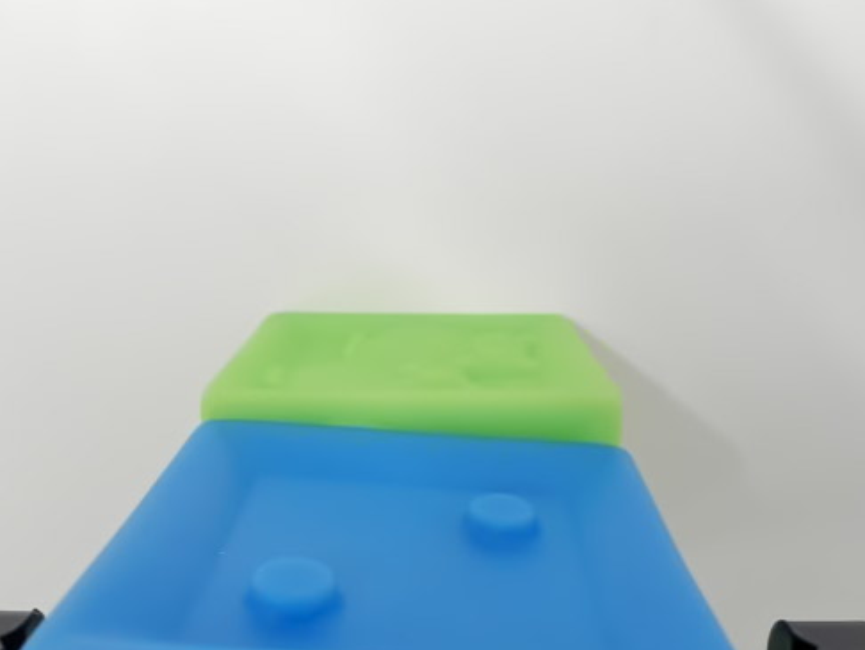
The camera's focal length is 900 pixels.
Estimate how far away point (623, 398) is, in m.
0.164
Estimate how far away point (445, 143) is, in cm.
15.2
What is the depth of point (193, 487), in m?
0.092
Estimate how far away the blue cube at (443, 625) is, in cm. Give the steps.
Actual span: about 5.3 cm
Opposite edges: (43, 625), (718, 625)
Apparent span = 718 - 43 = 675 px
Depth = focal length * actual span / apparent span = 900 * 5.3 / 675 = 7.1 cm
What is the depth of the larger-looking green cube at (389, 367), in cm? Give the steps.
Actual span: about 5.3 cm
Opposite edges: (234, 358), (611, 381)
Apparent span = sqrt((611 - 234)^2 + (381 - 358)^2) = 378 px
Depth = focal length * actual span / apparent span = 900 * 5.3 / 378 = 12.6 cm
